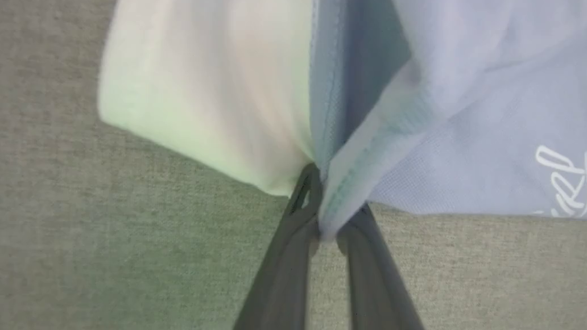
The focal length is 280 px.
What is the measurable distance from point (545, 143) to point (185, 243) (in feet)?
0.517

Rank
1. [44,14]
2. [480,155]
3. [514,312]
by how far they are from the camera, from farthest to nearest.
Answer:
[514,312] → [480,155] → [44,14]

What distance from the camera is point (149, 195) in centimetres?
10.2

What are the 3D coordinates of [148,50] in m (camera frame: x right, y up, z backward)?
(-0.045, 0.036, -0.088)

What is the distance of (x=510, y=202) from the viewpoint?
11.7cm

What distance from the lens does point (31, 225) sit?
0.097m

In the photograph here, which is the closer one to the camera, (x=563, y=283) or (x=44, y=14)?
(x=44, y=14)

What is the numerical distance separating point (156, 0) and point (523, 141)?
5.93 inches

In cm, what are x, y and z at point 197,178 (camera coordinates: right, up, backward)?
(-3.5, -0.4, -10.3)

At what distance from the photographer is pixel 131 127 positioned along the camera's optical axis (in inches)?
3.65

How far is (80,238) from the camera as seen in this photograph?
0.328 feet

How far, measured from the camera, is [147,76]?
8.9cm

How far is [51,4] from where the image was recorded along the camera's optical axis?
9.0cm

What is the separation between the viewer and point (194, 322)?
0.112 metres

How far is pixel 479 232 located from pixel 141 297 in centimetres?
14.2

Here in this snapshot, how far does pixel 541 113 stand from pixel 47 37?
192 mm

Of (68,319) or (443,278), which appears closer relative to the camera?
(68,319)

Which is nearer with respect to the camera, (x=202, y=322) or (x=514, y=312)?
(x=202, y=322)

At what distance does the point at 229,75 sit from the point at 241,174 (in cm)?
3.4

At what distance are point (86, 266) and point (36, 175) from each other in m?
0.035

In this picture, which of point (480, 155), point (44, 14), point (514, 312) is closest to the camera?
point (44, 14)

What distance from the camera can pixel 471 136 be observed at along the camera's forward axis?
108mm

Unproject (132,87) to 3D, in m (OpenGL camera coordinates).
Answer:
(-0.051, 0.025, -0.090)
